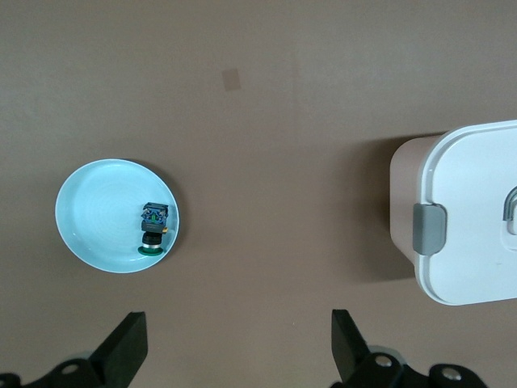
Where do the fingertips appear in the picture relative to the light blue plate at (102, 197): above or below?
Below.

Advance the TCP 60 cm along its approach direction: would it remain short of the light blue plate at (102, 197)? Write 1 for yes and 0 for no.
0

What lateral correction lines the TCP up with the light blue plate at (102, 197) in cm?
Left by 23.8 cm.

